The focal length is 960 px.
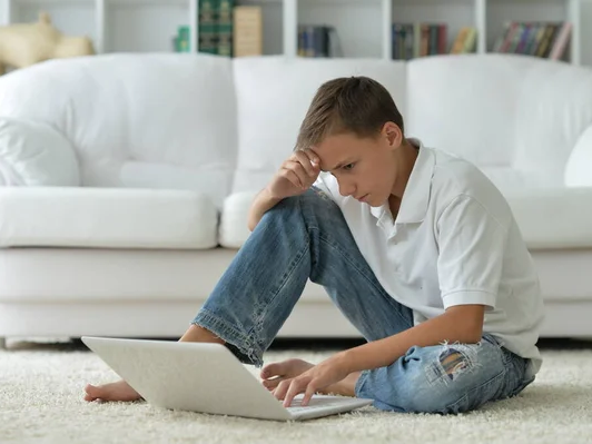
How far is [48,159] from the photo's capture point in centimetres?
278

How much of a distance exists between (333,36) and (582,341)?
1.70m

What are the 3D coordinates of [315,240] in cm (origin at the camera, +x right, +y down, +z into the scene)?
(3, 3, 156)

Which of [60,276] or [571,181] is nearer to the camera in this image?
[60,276]

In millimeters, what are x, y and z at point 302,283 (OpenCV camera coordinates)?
(10, 98, 1551)

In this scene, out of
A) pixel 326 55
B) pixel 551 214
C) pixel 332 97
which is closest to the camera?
pixel 332 97

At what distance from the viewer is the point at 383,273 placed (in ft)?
5.11

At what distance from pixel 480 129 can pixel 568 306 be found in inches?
34.1

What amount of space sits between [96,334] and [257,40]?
1.77m

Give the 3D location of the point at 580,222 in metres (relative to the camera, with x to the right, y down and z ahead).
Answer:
(0.70, 0.00, 2.38)

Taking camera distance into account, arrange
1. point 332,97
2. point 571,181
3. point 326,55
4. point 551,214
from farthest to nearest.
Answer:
point 326,55
point 571,181
point 551,214
point 332,97

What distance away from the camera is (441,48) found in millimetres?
3951

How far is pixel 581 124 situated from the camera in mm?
3116

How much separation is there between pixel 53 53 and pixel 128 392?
2419 mm

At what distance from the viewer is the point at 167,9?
403 centimetres

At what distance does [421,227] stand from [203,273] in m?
1.06

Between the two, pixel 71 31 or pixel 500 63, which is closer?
pixel 500 63

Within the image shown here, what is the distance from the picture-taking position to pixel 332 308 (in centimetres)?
248

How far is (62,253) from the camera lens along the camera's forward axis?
244cm

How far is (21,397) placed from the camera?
1.58 m

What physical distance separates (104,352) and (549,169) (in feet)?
6.81

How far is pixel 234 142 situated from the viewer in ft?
10.6
